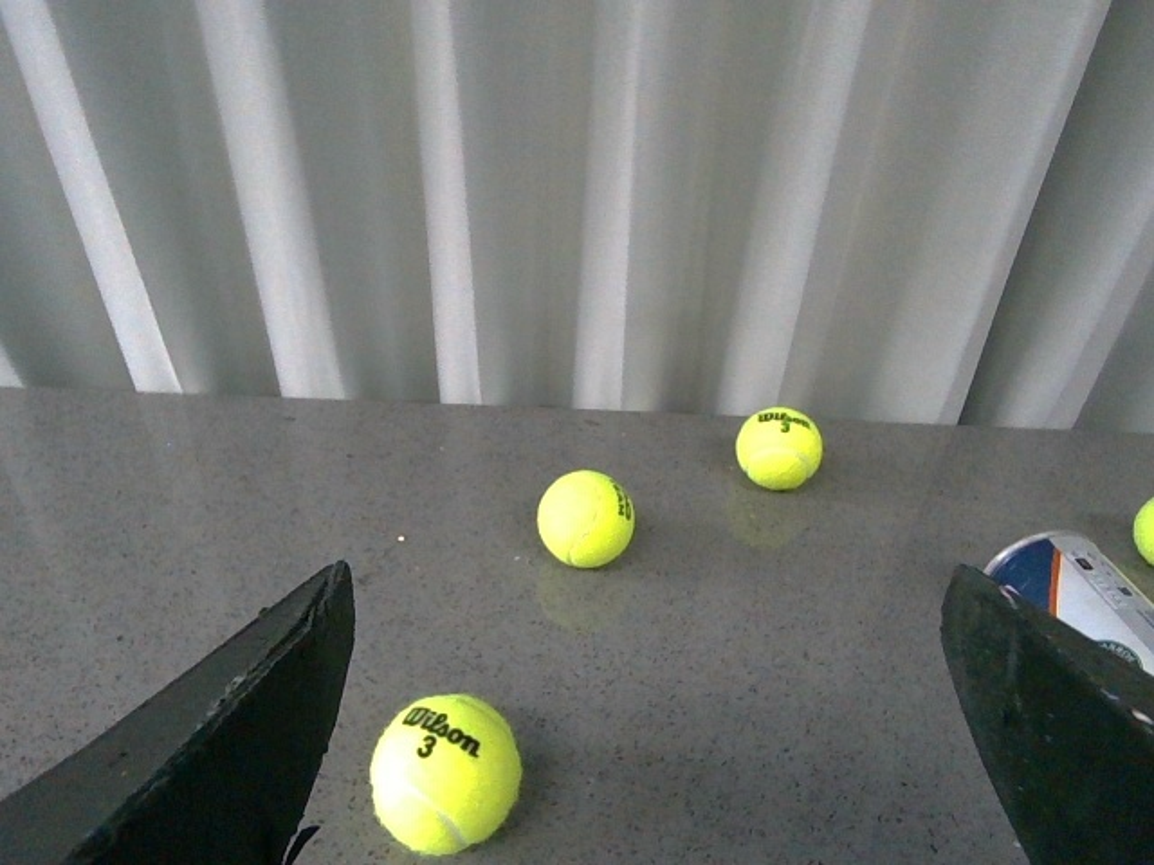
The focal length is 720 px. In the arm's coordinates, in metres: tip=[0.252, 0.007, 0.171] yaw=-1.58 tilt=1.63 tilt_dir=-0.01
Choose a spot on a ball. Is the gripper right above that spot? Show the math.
Ball: pixel (446, 761)
Going straight down, the gripper lands: below the picture
Error right in the picture ≈ -0.058 m
Error up in the picture ≈ 0.131 m
Picture right, in the arm's axes = (cos(yaw), sin(yaw)) = (cos(-1.58), sin(-1.58)) = (-0.009, -1.000)
Picture up, in the arm's axes = (-sin(yaw), cos(yaw)) = (1.000, -0.009)
Move = error right × picture right + error up × picture up = -0.058 × (-0.009, -1.000) + 0.131 × (1.000, -0.009) = (0.132, 0.057) m
Target = tip + move = (0.252, 0.007) + (0.132, 0.057) = (0.384, 0.064) m
Distance to move = √(0.132² + 0.057²) = 0.144 m
Lined up (within 0.02 m)? 0.144 ≥ 0.02, so no
